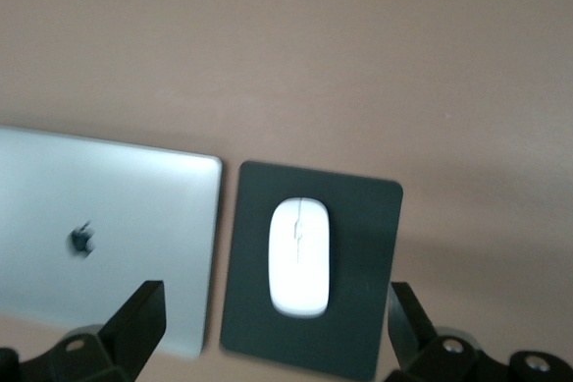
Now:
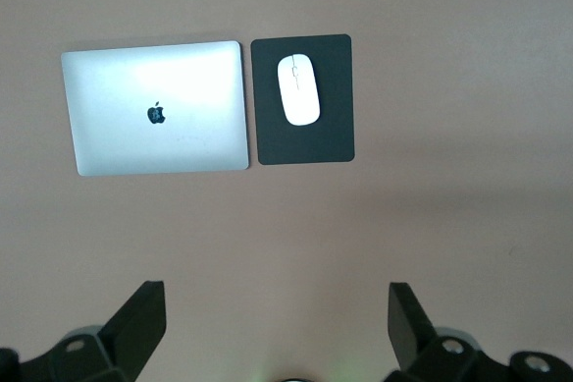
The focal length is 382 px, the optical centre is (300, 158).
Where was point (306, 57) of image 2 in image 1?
[322, 208]
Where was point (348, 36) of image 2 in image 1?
[399, 186]
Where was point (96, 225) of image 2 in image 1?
out of view
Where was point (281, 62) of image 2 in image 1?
[280, 206]
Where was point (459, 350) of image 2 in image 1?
on the gripper
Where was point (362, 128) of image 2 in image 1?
hidden
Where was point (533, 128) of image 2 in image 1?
out of view
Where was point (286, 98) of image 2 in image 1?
[276, 268]
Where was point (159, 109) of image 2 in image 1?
[85, 235]
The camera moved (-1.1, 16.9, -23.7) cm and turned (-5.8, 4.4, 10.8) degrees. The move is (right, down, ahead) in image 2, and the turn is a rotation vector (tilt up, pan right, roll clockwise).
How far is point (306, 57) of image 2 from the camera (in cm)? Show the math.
Match in image 1: (322, 208)
Lens distortion: small
With the camera's turn undone = (322, 208) rotated by (5.8, -4.4, -10.8) degrees = (298, 167)
Parallax in y = 167 - 57 = 110 px
Pixels from centre = 167 - 158 = 9 px
Depth = (focal length * move down - pixels from centre * move ahead) / parallax = (382 * 16.9 - 9 * (-23.7)) / 110 = (6455.8 - (-213.3)) / 110 = 6669.1 / 110 = 60.6 cm
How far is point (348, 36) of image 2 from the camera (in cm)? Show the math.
Match in image 1: (399, 186)
Lens distortion: small
With the camera's turn undone = (399, 186) rotated by (5.8, -4.4, -10.8) degrees = (368, 131)
Parallax in y = 131 - 36 = 95 px
Pixels from centre = 131 - 158 = -27 px
Depth = (focal length * move down - pixels from centre * move ahead) / parallax = (382 * 16.9 - (-27) * (-23.7)) / 95 = (6455.8 - 639.9) / 95 = 5815.9 / 95 = 61.2 cm
